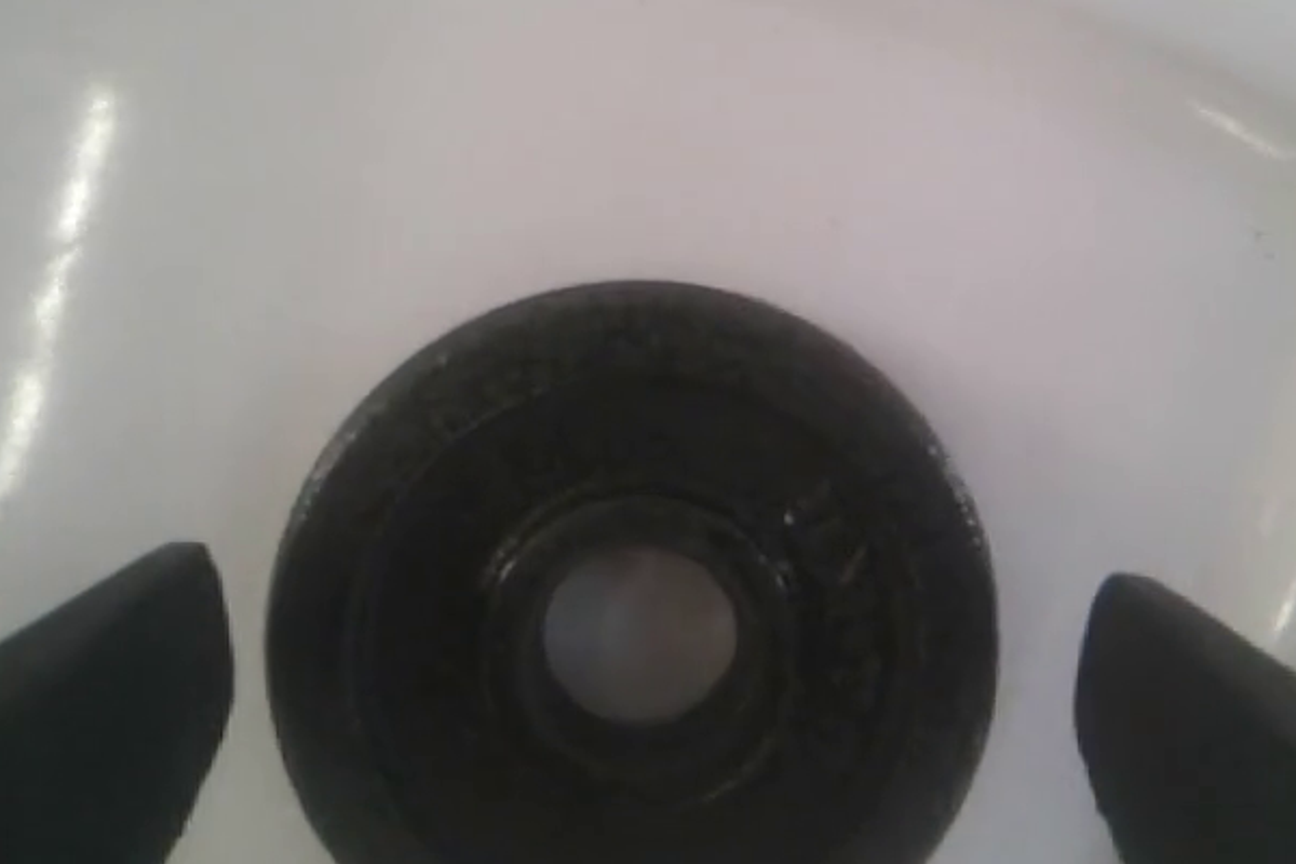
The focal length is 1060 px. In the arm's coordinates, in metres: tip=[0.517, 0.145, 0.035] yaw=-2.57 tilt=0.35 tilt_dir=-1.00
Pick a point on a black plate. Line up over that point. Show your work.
Black plate: at (411, 655)
Where the gripper would land: (670, 638)
Gap right in the picture: about -0.034 m
Gap up in the picture: about -0.001 m
Picture right, in the arm's axes = (cos(yaw), sin(yaw)) = (cos(-2.57), sin(-2.57)) = (-0.841, -0.541)
Picture up, in the arm's axes = (-sin(yaw), cos(yaw)) = (0.541, -0.841)
Move = gap right * picture right + gap up * picture up = -0.034 * (-0.841, -0.541) + (-0.001) * (0.541, -0.841) = (0.028, 0.019) m
New position = tip + move = (0.517, 0.145) + (0.028, 0.019) = (0.545, 0.164) m
Length of the move = sqrt(0.028^2 + 0.019^2) = 0.034 m
Lined up to begin with (within 0.02 m)? 0.034 >= 0.02, so no
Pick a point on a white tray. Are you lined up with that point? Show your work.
White tray: at (640, 115)
Where the gripper would land: (670, 638)
Gap right in the picture: about -0.005 m
Gap up in the picture: about 0.076 m
Picture right, in the arm's axes = (cos(yaw), sin(yaw)) = (cos(-2.57), sin(-2.57)) = (-0.841, -0.541)
Picture up, in the arm's axes = (-sin(yaw), cos(yaw)) = (0.541, -0.841)
Move = gap right * picture right + gap up * picture up = -0.005 * (-0.841, -0.541) + 0.076 * (0.541, -0.841) = (0.045, -0.061) m
New position = tip + move = (0.517, 0.145) + (0.045, -0.061) = (0.562, 0.084) m
Length of the move = sqrt(0.045^2 + (-0.061)^2) = 0.076 m
Lined up (within 0.02 m)? 0.076 >= 0.02, so no
